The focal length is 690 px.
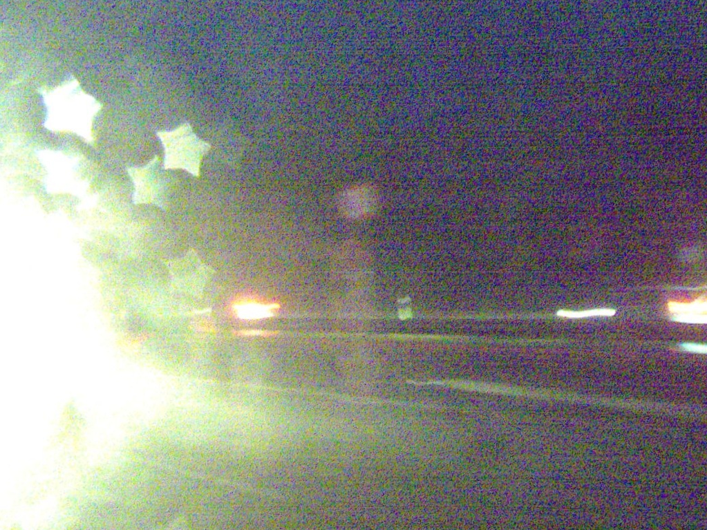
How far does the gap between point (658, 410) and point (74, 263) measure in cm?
6247

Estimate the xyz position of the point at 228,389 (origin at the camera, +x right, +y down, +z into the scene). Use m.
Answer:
(-2.32, 2.26, 12.88)

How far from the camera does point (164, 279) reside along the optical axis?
50348 mm

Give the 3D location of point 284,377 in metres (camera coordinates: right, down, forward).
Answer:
(-1.30, 2.06, 12.96)

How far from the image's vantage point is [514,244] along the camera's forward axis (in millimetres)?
29666

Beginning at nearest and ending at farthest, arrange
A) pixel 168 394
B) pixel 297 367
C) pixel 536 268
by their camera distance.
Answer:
pixel 168 394 → pixel 297 367 → pixel 536 268

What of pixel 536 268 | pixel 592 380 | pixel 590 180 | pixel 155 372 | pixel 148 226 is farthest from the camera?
pixel 148 226

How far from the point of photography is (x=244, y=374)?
13.5 meters

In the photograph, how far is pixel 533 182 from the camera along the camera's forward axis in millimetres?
33592

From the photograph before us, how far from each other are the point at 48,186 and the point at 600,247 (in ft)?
156

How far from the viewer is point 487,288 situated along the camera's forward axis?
1235 inches

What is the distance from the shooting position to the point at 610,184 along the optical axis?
29.5 metres

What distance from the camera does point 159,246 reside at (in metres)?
50.3

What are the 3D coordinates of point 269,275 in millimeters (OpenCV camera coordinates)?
(-5075, 626, 41856)

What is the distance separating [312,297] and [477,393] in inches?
1115

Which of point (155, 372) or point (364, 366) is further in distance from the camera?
point (155, 372)

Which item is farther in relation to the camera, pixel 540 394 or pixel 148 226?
pixel 148 226

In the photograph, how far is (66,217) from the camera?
223 feet

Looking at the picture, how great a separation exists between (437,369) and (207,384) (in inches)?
182

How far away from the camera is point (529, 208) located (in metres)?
31.0

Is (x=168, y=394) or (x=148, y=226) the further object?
(x=148, y=226)

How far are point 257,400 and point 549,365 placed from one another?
451 centimetres

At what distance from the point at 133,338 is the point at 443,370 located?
8520mm
